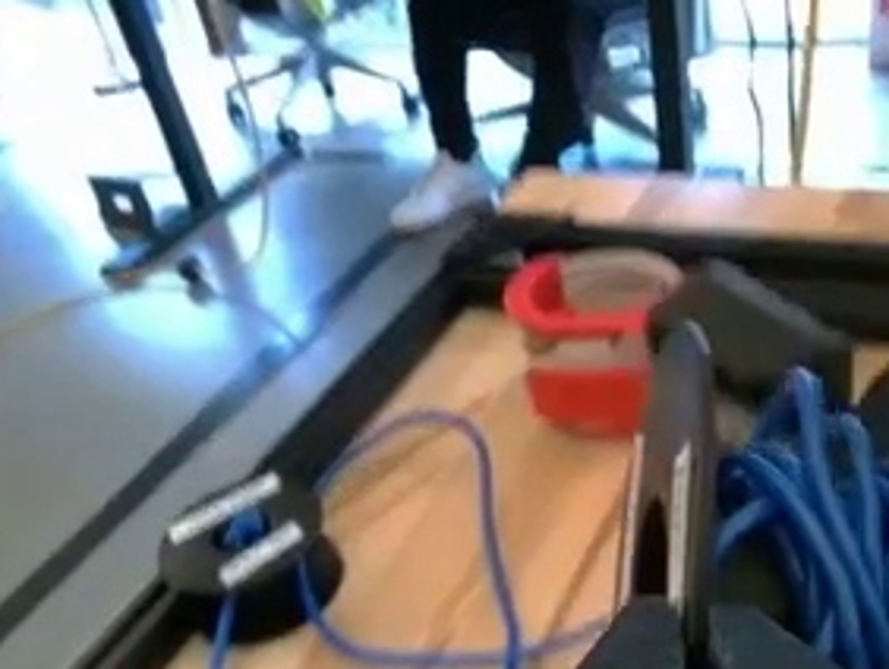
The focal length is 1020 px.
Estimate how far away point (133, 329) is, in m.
2.604
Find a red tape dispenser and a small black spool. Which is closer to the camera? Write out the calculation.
Red tape dispenser: at (581, 329), depth ≈ 45.9 cm
Small black spool: at (212, 572), depth ≈ 40.5 cm
Depths: 40.5 < 45.9
Answer: small black spool
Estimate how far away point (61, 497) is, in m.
2.052
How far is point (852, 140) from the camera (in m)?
2.778
